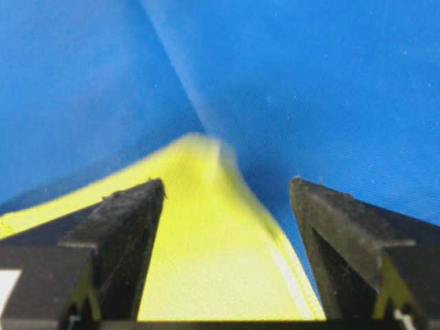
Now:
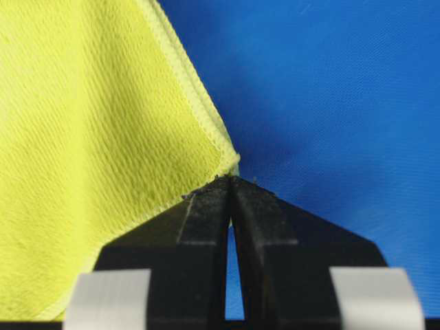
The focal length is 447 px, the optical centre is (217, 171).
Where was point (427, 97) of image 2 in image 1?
out of view
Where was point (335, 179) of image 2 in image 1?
out of view
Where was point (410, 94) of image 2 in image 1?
out of view
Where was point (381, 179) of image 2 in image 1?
out of view
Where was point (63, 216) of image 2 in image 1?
out of view
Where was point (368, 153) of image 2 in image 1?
out of view
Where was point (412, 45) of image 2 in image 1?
out of view
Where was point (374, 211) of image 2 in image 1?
out of view
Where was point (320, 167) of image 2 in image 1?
out of view
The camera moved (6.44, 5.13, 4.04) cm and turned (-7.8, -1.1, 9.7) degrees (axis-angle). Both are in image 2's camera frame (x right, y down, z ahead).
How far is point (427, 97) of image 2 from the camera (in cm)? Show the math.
In image 1: out of view, so can't triangulate
Depth: about 19.8 cm
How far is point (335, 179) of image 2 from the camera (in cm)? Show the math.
In image 1: out of view, so can't triangulate
Depth: about 19.8 cm
